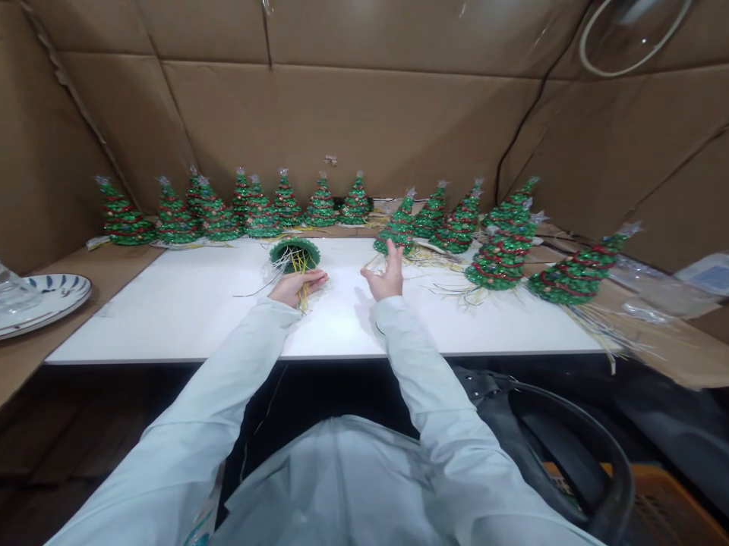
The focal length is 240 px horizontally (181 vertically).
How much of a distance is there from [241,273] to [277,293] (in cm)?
17.1

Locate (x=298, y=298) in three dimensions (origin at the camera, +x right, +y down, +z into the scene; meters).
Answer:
(-0.115, 0.059, 0.400)

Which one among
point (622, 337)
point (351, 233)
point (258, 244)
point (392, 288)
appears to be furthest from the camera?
point (351, 233)

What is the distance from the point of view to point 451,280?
21.40 inches

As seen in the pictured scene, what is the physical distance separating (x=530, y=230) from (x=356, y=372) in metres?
0.547

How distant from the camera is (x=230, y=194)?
631 mm

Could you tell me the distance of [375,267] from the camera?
0.551 meters

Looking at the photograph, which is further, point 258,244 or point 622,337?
point 258,244

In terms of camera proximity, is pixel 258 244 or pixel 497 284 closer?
pixel 497 284

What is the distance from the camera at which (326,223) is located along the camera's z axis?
28.45 inches

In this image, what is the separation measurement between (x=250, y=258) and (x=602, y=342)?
0.674m

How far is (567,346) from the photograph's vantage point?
412mm

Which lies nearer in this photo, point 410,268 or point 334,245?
point 410,268

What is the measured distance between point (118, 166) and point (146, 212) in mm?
166

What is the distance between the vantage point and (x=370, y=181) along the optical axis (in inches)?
29.05

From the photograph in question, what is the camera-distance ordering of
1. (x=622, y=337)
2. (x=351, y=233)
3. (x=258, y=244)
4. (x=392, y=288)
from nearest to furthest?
(x=392, y=288)
(x=622, y=337)
(x=258, y=244)
(x=351, y=233)

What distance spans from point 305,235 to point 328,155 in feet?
0.961

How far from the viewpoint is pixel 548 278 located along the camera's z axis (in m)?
0.508

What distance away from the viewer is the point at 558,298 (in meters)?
0.499

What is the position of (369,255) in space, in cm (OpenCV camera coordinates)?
(0.9, -5.9, 60.0)

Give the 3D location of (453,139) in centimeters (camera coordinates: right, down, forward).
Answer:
(24.0, -49.0, 69.3)

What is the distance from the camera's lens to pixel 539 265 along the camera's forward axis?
642 millimetres

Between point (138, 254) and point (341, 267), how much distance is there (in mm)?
474
